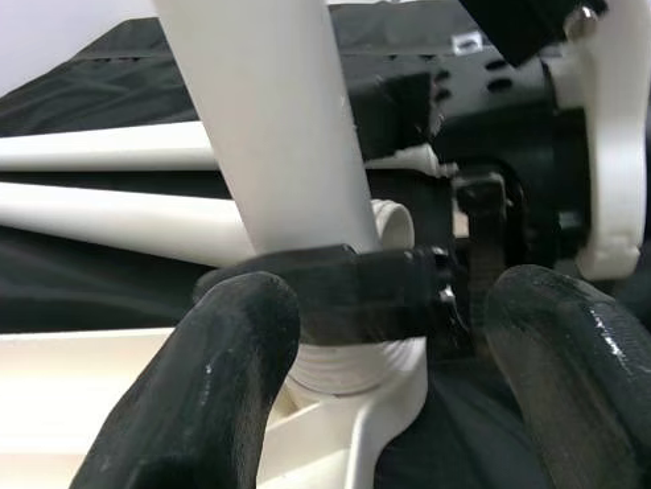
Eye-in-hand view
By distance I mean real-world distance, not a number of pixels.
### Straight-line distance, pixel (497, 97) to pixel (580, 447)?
Roughly 8.8 centimetres

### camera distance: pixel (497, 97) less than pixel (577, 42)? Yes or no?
No

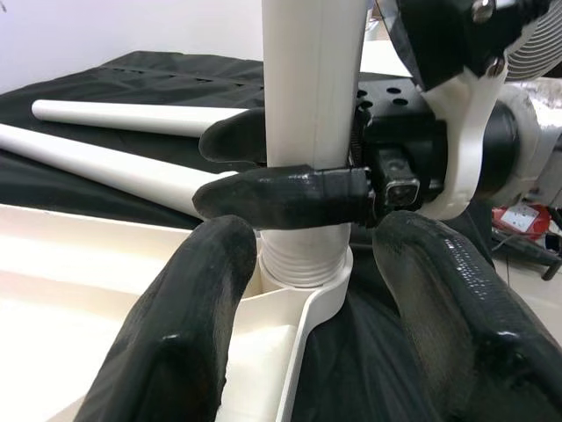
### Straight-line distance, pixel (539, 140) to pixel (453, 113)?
Roughly 3.4 centimetres

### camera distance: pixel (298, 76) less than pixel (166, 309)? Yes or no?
No

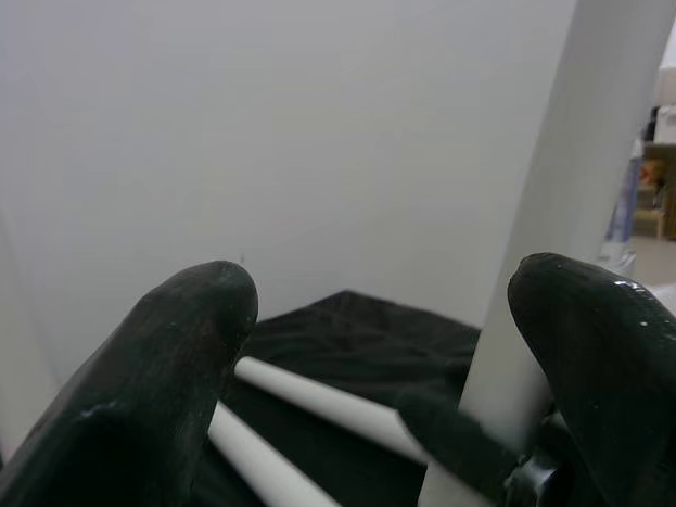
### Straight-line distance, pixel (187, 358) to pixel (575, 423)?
Roughly 6.6 centimetres

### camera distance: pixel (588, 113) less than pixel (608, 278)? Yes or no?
No

